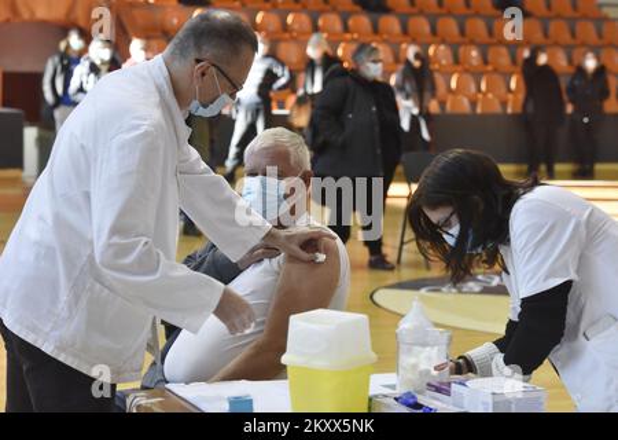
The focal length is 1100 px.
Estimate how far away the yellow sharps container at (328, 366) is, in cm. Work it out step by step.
Edges: (328, 309), (328, 412)
Physical span ≈ 20.3 cm
Span in pixels = 412 − 309 = 103 px
Distance from the camera = focal length × physical span / span in pixels = 1100 × 20.3 / 103 = 216.8 cm
